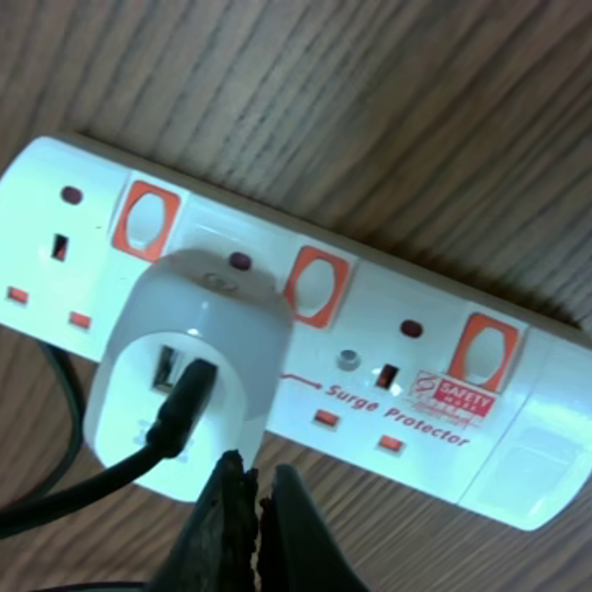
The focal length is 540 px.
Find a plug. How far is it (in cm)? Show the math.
Location: (203, 313)
Endpoints: (104, 348), (271, 401)
Apparent size = sqrt((271 - 104)^2 + (401 - 348)^2) = 175 px
Physical size ≈ 4.7 cm
Distance from the camera = focal length * physical size / apparent size = 540 * 4.7 / 175 = 14.5 cm
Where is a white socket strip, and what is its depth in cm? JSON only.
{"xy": [444, 388], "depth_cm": 16.4}
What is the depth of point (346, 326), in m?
0.16
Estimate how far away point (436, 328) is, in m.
0.16
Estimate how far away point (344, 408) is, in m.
0.17
